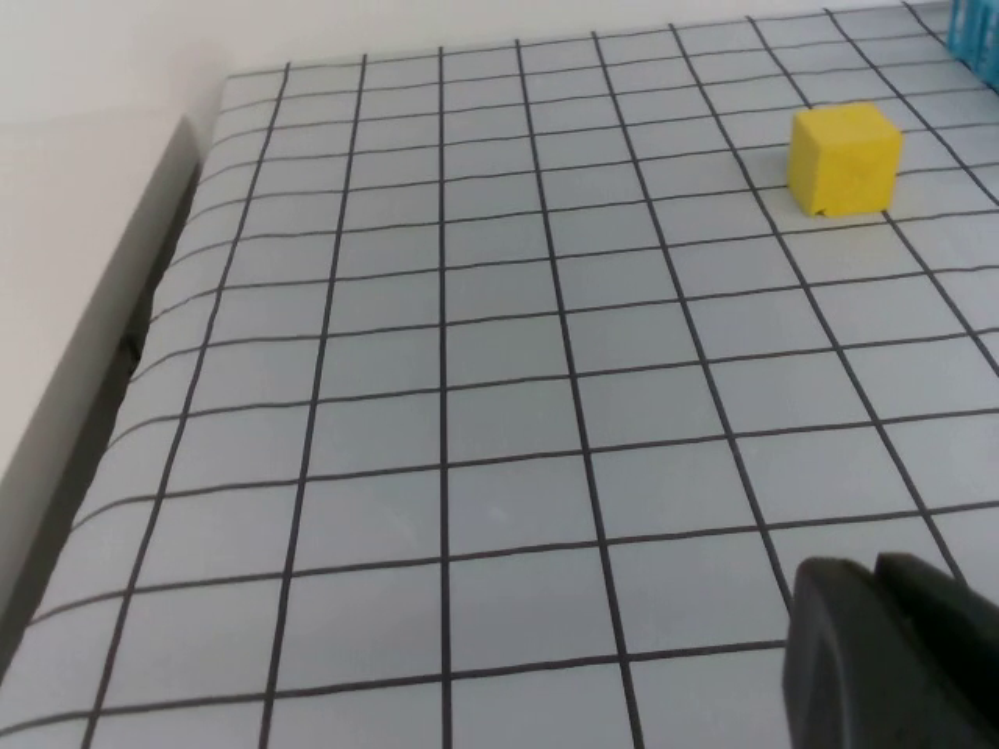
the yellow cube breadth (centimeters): 4.7
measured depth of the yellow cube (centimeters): 40.7
